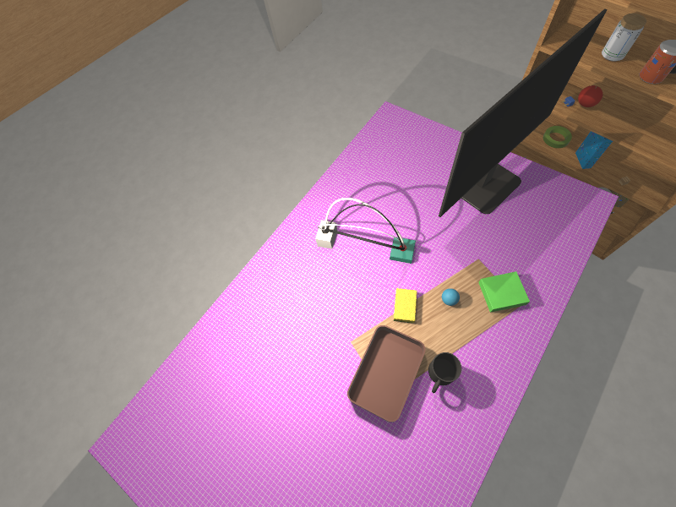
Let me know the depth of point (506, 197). ~1.37 meters
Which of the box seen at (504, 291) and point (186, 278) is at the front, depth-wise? the box seen at (504, 291)
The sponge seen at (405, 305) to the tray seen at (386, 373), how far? ~0.22 meters
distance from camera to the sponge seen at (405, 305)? ~1.20 meters
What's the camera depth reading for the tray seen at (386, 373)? ~1.14 meters
